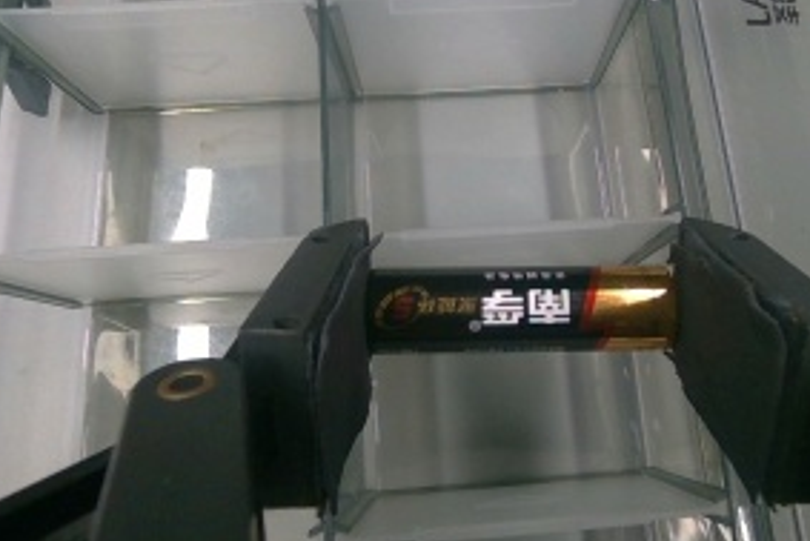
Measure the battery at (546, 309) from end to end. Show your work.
Real span: about 4.2 cm
Opposite edges: (367, 311), (673, 308)
Span in the image = sqrt((673 - 367)^2 + (311 - 308)^2) = 306 px
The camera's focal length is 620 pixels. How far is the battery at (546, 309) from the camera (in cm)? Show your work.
Distance = focal length * real span / span in the image = 620 * 4.2 / 306 = 8.5 cm
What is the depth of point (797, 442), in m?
0.068
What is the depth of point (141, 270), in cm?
11.6
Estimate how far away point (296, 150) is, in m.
0.155
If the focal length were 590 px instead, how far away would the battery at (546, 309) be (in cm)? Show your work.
Distance = focal length * real span / span in the image = 590 * 4.2 / 306 = 8.1 cm
